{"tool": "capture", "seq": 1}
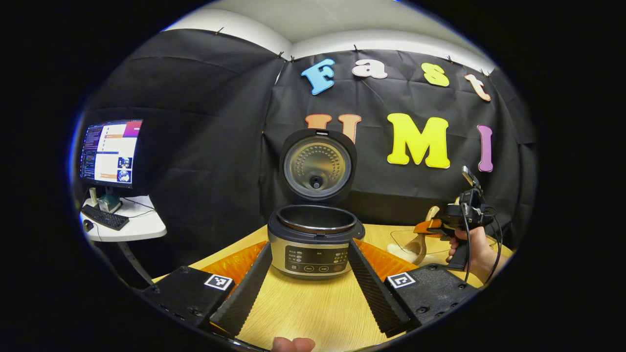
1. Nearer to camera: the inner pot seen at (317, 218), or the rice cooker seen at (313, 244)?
rice cooker
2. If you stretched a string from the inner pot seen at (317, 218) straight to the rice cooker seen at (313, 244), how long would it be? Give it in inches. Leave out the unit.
7.2
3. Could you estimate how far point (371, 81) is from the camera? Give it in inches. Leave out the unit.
27.3
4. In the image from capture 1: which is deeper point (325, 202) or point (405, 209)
point (405, 209)
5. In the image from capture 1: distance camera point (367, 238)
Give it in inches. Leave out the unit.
21.5
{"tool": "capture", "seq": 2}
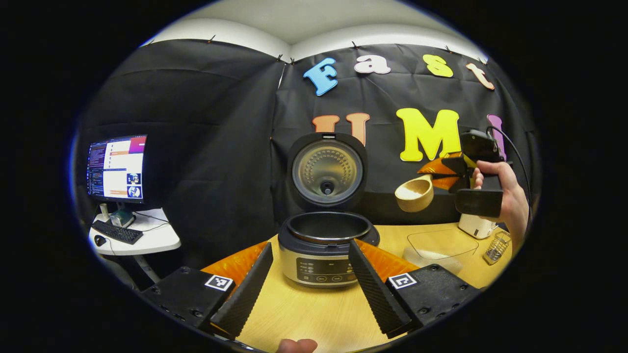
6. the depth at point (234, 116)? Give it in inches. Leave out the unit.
29.5
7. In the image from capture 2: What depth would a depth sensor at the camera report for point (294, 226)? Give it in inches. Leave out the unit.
13.6
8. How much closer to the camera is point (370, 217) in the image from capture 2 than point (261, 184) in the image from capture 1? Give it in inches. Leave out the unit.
8.0
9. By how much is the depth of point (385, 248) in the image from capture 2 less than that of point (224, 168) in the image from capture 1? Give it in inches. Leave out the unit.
12.2
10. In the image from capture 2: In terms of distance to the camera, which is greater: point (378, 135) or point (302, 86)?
point (302, 86)
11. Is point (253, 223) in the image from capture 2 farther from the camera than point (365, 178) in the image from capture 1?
Yes
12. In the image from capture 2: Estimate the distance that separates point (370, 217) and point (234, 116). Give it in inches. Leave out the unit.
38.2
